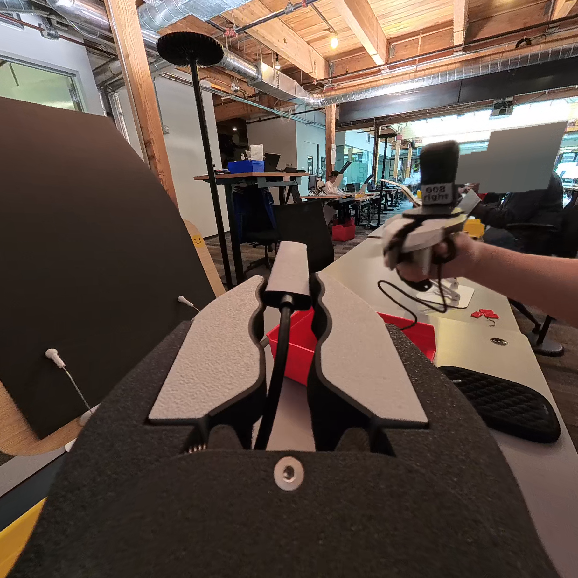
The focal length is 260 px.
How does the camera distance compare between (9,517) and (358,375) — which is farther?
(9,517)

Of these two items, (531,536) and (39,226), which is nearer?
(531,536)

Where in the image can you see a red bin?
(292, 349)

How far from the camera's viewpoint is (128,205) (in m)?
0.414

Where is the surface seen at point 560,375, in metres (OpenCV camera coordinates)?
(1.590, 0.511, 1.462)

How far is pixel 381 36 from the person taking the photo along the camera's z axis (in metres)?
4.438

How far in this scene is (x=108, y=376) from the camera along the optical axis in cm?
33.0

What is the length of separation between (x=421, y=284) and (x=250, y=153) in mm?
2434

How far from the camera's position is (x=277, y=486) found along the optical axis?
1.87 inches

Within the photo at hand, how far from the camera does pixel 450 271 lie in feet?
1.210

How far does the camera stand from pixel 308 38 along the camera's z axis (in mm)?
4650

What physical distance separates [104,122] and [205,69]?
5678 mm

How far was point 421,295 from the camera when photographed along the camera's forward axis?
38.28 inches

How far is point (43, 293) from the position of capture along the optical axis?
303mm

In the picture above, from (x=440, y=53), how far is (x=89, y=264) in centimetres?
651.0

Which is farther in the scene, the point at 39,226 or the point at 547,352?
the point at 547,352

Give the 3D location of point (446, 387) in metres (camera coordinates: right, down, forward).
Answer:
(0.044, 0.028, 0.070)

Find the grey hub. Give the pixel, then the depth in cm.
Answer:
(289, 269), 13.1 cm

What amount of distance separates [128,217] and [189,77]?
5.800 meters
